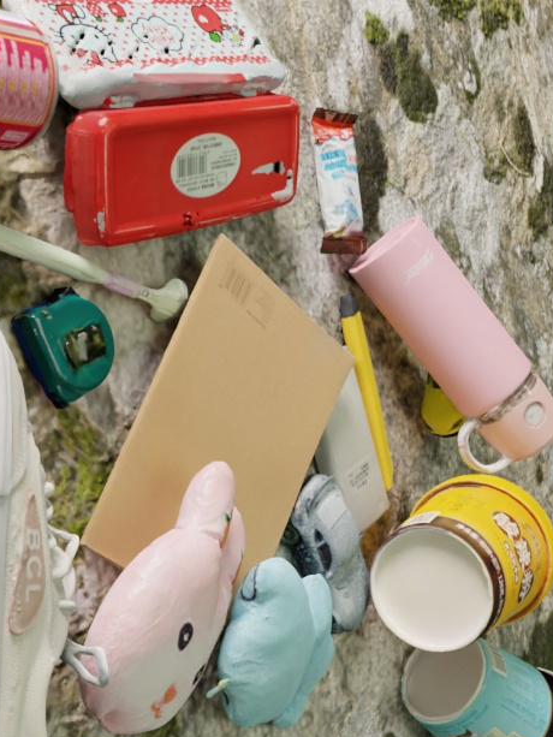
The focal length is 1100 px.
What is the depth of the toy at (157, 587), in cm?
61.5
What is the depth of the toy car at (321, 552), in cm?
77.5
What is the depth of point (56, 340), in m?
0.591
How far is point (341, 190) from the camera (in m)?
0.797
